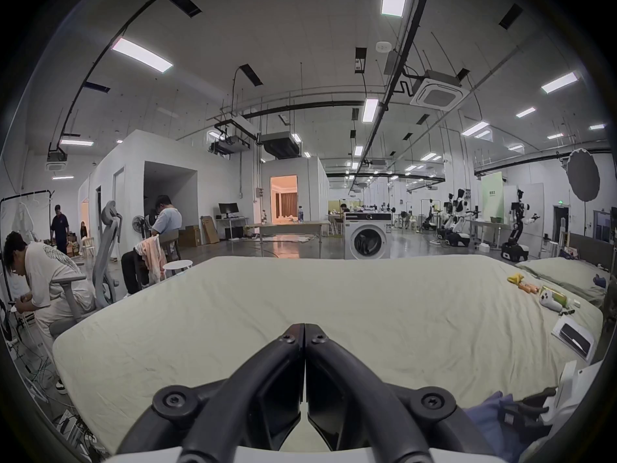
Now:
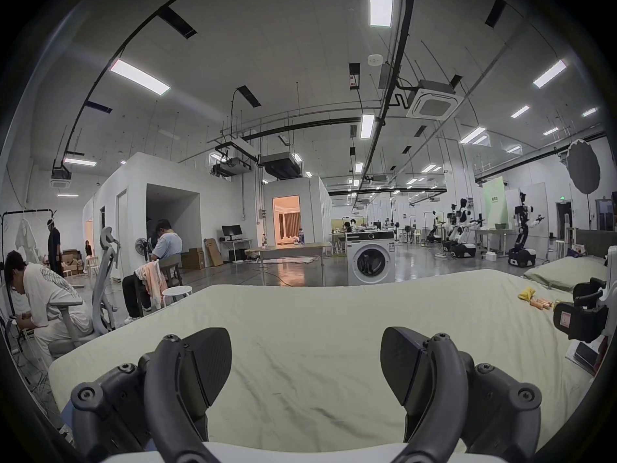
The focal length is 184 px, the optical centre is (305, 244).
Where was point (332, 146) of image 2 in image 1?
[333, 128]
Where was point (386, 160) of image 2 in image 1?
[386, 145]
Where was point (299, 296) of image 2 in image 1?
[301, 266]
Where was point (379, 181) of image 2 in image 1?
[377, 165]
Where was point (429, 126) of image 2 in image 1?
[432, 115]
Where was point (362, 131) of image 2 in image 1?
[364, 115]
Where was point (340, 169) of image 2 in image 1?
[339, 151]
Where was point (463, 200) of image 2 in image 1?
[461, 191]
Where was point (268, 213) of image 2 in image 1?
[265, 192]
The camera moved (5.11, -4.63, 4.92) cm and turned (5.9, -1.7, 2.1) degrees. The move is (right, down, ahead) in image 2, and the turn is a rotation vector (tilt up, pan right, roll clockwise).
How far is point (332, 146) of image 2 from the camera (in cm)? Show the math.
Match in image 1: (333, 128)
Lens distortion: too large to triangulate
Estimated depth: about 822.6 cm
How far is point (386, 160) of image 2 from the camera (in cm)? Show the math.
Match in image 1: (386, 145)
Lens distortion: too large to triangulate
Estimated depth: about 850.7 cm
